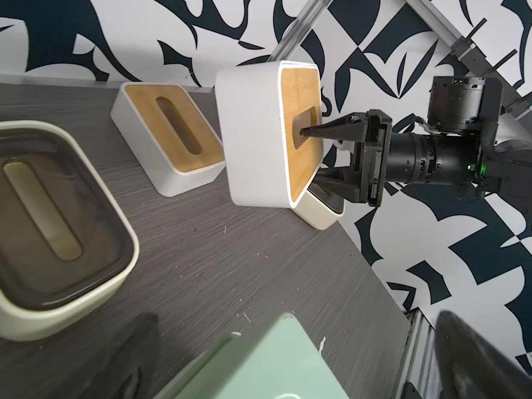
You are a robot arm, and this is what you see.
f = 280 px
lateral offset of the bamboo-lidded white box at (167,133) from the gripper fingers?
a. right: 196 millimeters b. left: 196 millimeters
b

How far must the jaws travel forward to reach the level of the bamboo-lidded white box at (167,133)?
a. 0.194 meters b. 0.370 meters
b

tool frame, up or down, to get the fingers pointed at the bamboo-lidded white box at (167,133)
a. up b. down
b

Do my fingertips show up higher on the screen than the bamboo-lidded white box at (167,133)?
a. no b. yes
a

